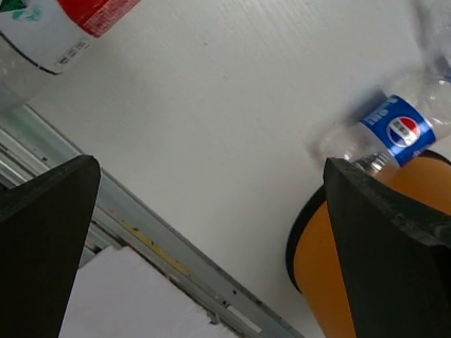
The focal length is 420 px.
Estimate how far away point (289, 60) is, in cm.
36.5
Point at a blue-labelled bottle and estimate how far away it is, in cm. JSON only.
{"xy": [421, 111], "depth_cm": 36.3}
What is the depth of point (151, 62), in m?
0.336
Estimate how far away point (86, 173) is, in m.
0.140
